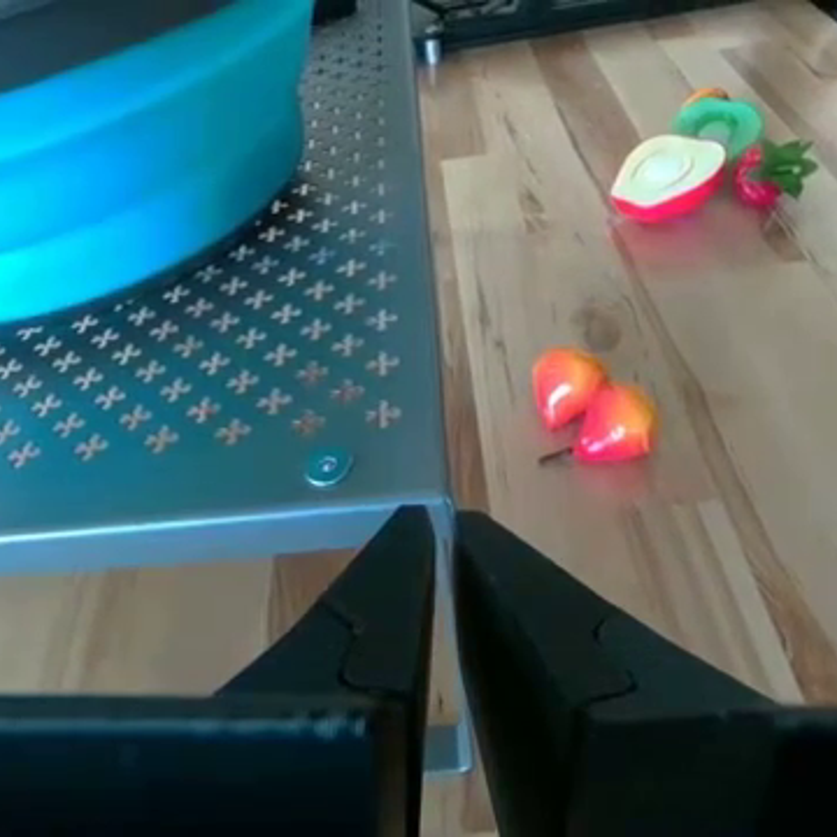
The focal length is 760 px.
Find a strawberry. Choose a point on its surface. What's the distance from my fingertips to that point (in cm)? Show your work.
Where the fingertips would meet: pixel (440, 556), depth ≈ 11.0 cm
Strawberry: pixel (775, 166), depth ≈ 40.9 cm
Forward = object depth - fingertip depth = 40.9 - 11.0 = 29.9 cm
Right of the fingertips ≈ 21.1 cm
Down from the fingertips ≈ -16.0 cm
Total distance = √(forward² + right² + down²) = √(29.9² + 21.1² + (-16.0)²) = 39.9 cm
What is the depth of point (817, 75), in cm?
53.1
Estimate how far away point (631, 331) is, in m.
0.366
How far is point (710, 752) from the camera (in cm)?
4.0
